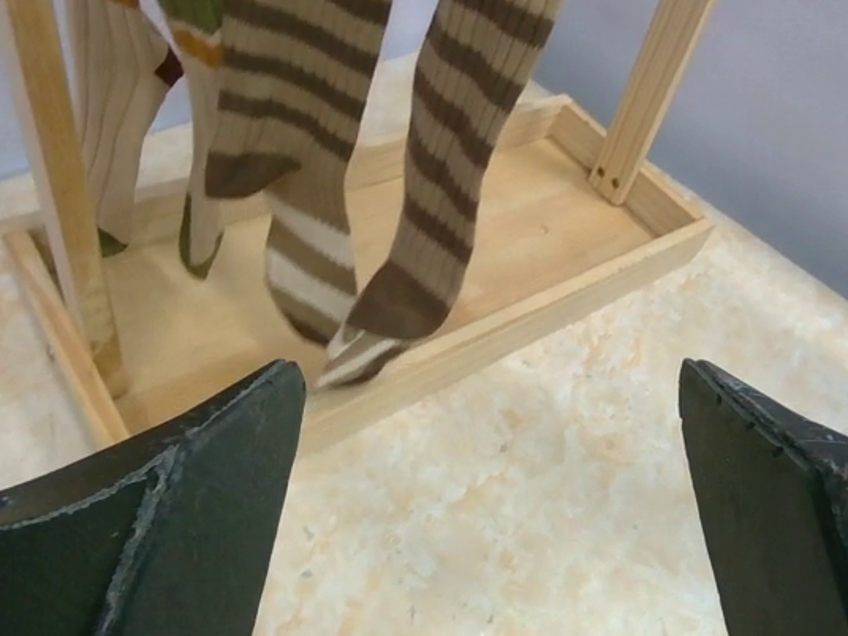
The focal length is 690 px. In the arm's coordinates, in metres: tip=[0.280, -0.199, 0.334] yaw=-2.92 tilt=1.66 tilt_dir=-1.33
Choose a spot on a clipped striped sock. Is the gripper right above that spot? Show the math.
Clipped striped sock: at (190, 3)
Going straight down, the gripper lands: below the image
Gap right in the image ≈ -0.125 m
Gap up in the image ≈ 0.201 m
Image right, in the arm's axes = (cos(yaw), sin(yaw)) = (cos(-2.92), sin(-2.92)) = (-0.976, -0.220)
Image up, in the arm's axes = (-sin(yaw), cos(yaw)) = (0.220, -0.976)
Move = gap right × image right + gap up × image up = -0.125 × (-0.976, -0.220) + 0.201 × (0.220, -0.976) = (0.166, -0.169) m
Target = tip + move = (0.280, -0.199) + (0.166, -0.169) = (0.446, -0.368) m
Length of the move = √(0.166² + (-0.169)²) = 0.237 m
Lined up (within 0.02 m)? 0.237 ≥ 0.02, so no
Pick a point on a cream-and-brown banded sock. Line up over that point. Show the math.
Cream-and-brown banded sock: at (499, 5)
Going straight down, the gripper lands: below the image
Gap right in the image ≈ 0.001 m
Gap up in the image ≈ 0.162 m
Image right, in the arm's axes = (cos(yaw), sin(yaw)) = (cos(-2.92), sin(-2.92)) = (-0.976, -0.220)
Image up, in the arm's axes = (-sin(yaw), cos(yaw)) = (0.220, -0.976)
Move = gap right × image right + gap up × image up = 0.001 × (-0.976, -0.220) + 0.162 × (0.220, -0.976) = (0.035, -0.158) m
Target = tip + move = (0.280, -0.199) + (0.035, -0.158) = (0.315, -0.357) m
Length of the move = √(0.035² + (-0.158)²) = 0.162 m
Lined up already (within 0.02 m)? 0.162 ≥ 0.02, so no
